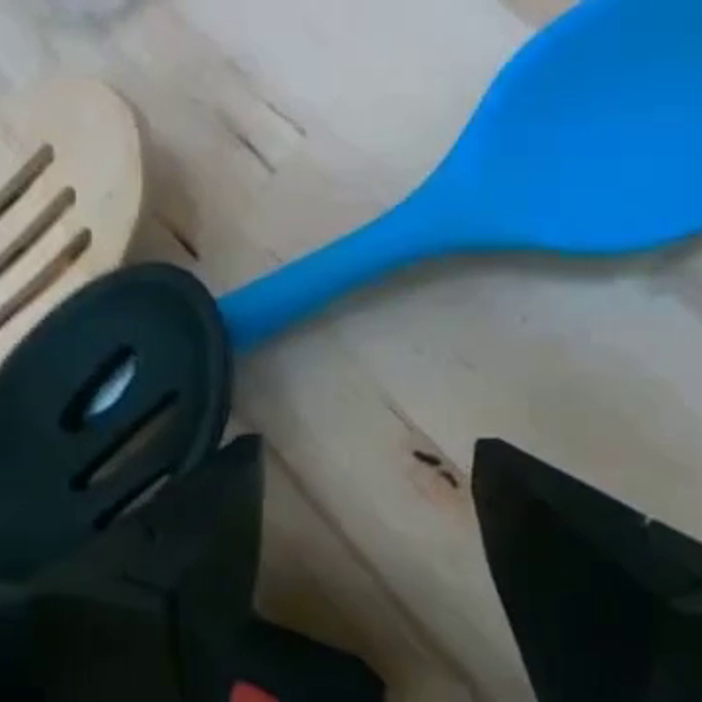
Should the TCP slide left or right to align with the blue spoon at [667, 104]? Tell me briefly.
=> Measured against the claw, the blue spoon at [667, 104] lies right.
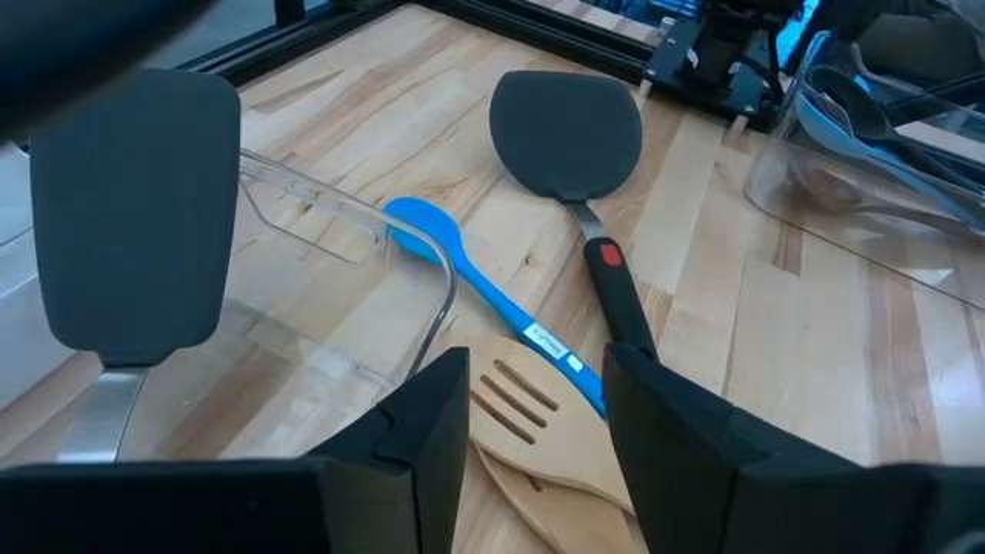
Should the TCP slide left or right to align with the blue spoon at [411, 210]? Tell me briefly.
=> Measured against the claw, the blue spoon at [411, 210] lies left.
